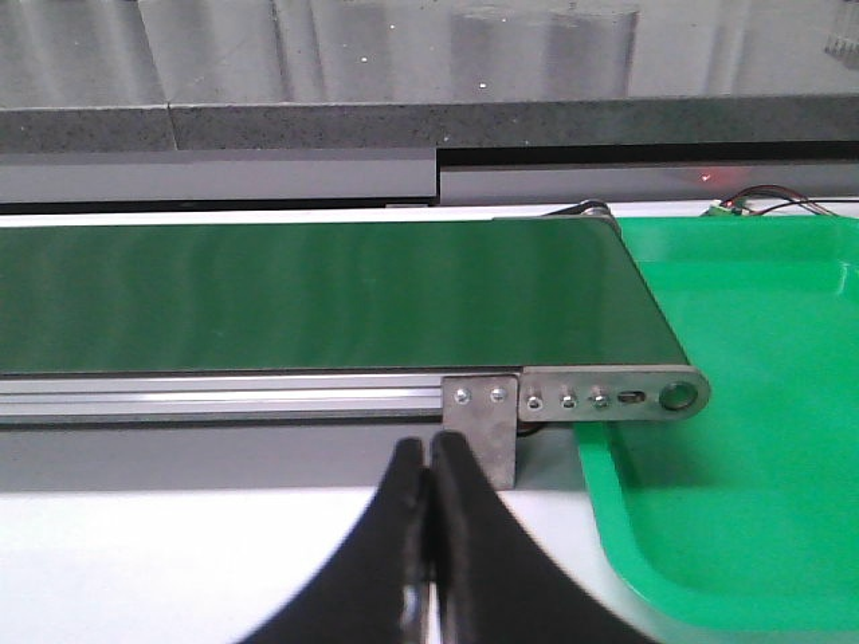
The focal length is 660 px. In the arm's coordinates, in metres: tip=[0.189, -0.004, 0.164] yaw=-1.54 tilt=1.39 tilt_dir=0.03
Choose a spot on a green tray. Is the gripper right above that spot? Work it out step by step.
Green tray: at (726, 509)
Where the gripper would land: below the image
Offset right in the image ≈ 0.133 m
Offset up in the image ≈ 0.131 m
Image right, in the arm's axes = (cos(yaw), sin(yaw)) = (cos(-1.54), sin(-1.54)) = (0.031, -1.000)
Image up, in the arm's axes = (-sin(yaw), cos(yaw)) = (1.000, 0.031)
Move = offset right · image right + offset up · image up = 0.133 · (0.031, -1.000) + 0.131 · (1.000, 0.031) = (0.135, -0.129) m
Target = tip + move = (0.189, -0.004) + (0.135, -0.129) = (0.324, -0.133) m
Distance to move = √(0.135² + (-0.129)²) = 0.187 m
Lined up (within 0.02 m)? 0.187 ≥ 0.02, so no
